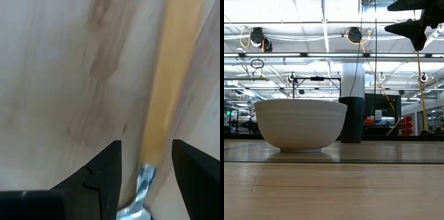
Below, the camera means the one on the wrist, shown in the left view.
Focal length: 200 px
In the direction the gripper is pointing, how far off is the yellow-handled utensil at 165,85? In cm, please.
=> 1.2 centimetres
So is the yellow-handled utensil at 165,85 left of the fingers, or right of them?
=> right
